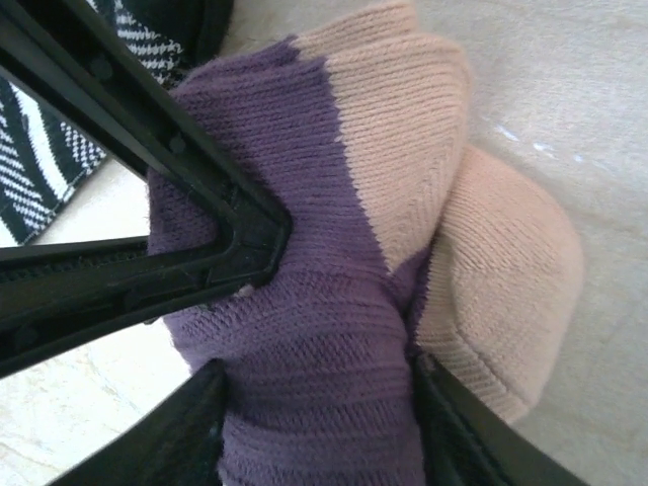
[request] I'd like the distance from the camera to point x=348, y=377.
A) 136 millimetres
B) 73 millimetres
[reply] B
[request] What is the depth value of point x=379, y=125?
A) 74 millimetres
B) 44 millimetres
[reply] A
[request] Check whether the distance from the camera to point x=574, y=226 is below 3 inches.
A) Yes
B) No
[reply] B
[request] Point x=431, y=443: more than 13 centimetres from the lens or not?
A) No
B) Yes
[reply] A
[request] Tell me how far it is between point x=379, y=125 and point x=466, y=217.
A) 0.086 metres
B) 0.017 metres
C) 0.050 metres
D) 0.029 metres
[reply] D
